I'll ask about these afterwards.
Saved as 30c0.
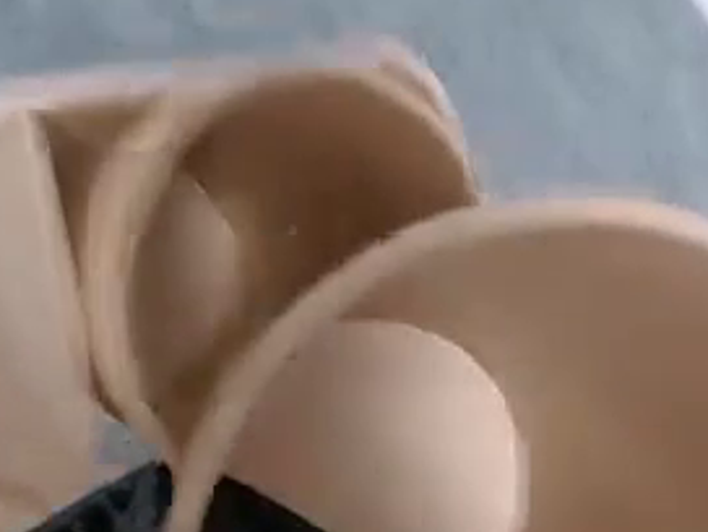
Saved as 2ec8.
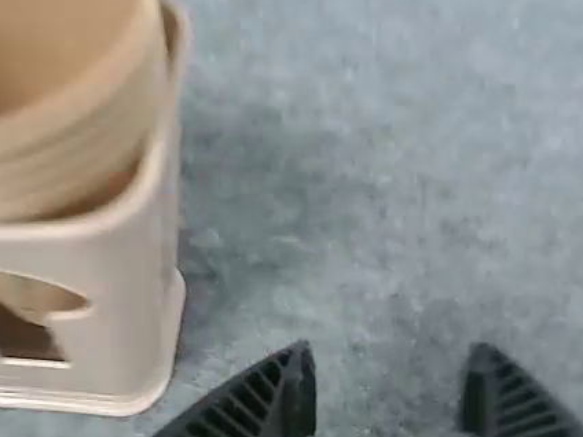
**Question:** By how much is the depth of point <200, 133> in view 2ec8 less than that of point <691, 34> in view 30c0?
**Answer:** 19.6 centimetres

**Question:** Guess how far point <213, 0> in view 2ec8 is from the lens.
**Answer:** 37.4 centimetres

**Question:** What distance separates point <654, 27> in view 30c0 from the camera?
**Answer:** 51.2 centimetres

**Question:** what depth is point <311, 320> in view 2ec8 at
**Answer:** 28.3 centimetres

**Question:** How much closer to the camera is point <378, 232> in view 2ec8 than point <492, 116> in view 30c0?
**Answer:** 14.3 centimetres

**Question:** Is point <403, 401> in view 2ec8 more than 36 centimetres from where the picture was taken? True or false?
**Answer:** False

